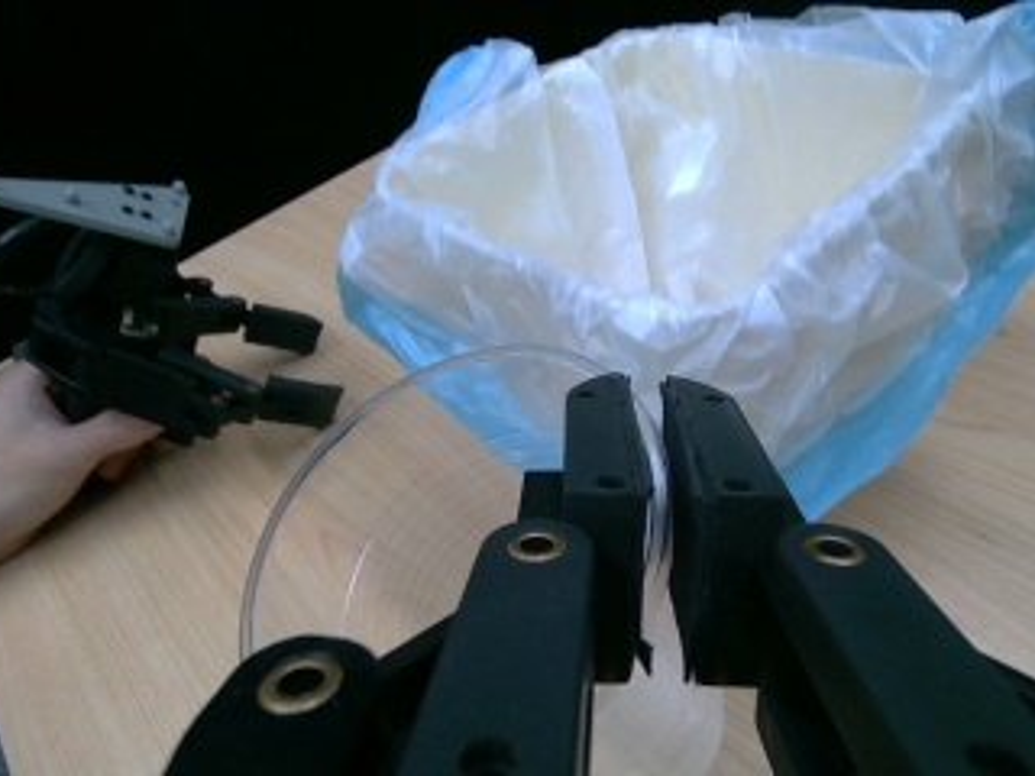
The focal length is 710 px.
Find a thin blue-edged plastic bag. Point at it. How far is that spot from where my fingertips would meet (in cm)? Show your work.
Where the fingertips would meet: pixel (639, 428), depth: about 11.2 cm
Thin blue-edged plastic bag: pixel (748, 205), depth: about 30.7 cm
Ahead = object depth - fingertip depth = 30.7 - 11.2 = 19.5 cm
Right of the fingertips: about 6.3 cm
Down from the fingertips: about -8.6 cm
Distance = sqrt(ahead^2 + right^2 + down^2) = sqrt(19.5^2 + 6.3^2 + (-8.6)^2) = 22.2 cm
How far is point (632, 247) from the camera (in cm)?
31.2
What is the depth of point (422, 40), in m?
1.121
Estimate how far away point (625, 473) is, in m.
0.080
